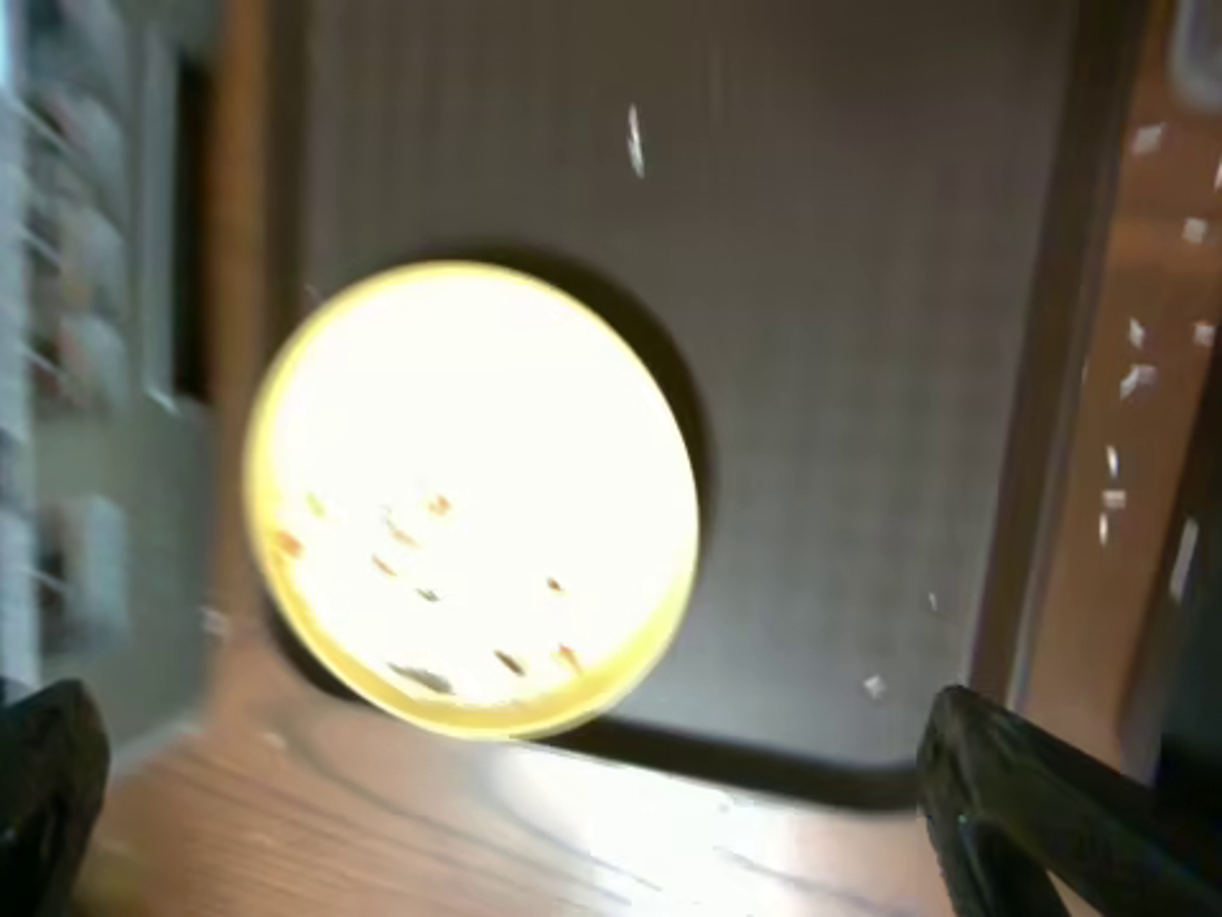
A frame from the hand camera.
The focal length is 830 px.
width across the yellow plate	7 in
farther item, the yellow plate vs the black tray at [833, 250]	The yellow plate
